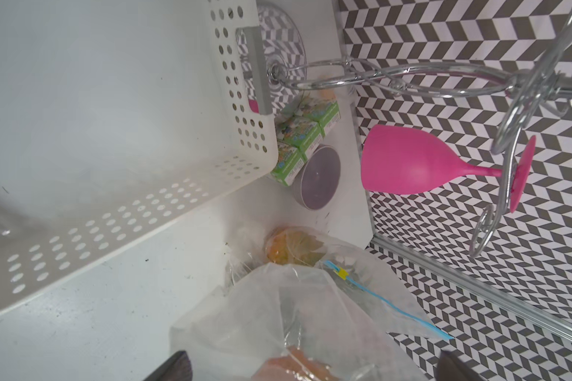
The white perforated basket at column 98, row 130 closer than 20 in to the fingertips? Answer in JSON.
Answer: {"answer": true}
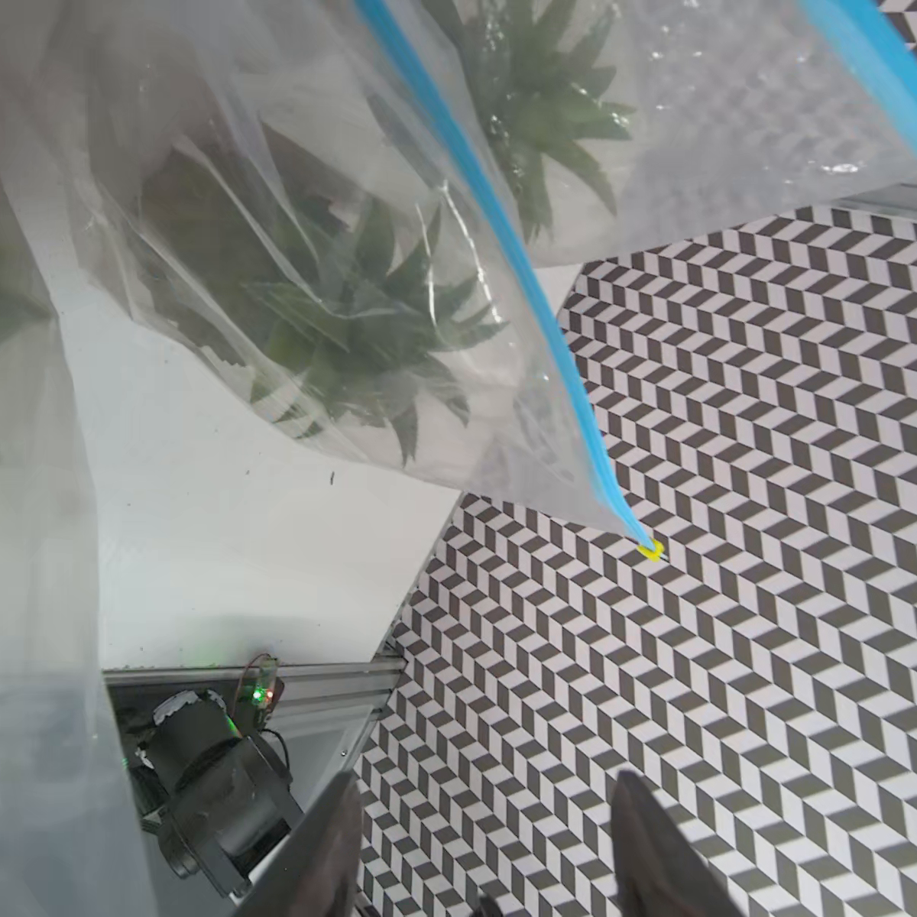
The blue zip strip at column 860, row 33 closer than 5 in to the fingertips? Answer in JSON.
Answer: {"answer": false}
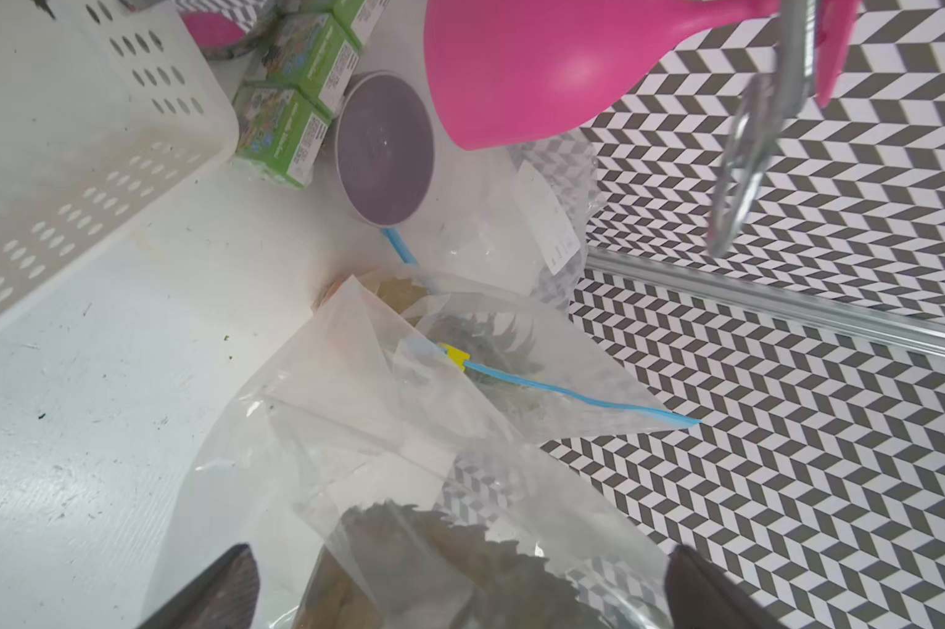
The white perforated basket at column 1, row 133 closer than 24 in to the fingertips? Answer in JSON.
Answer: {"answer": true}
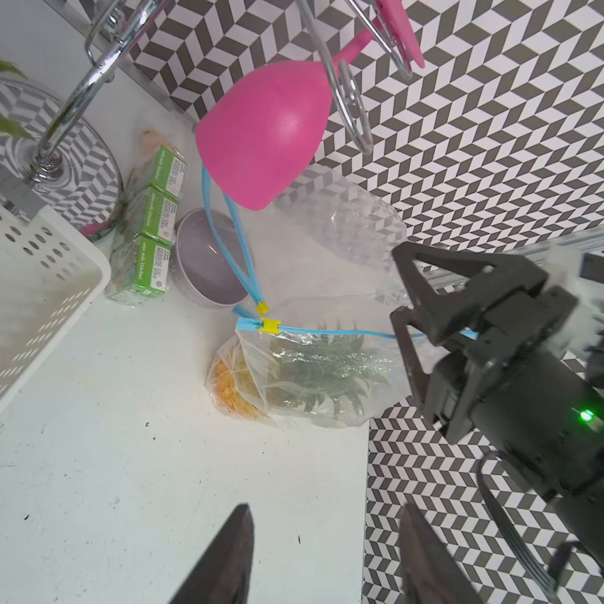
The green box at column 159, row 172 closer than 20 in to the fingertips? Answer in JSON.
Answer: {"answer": true}
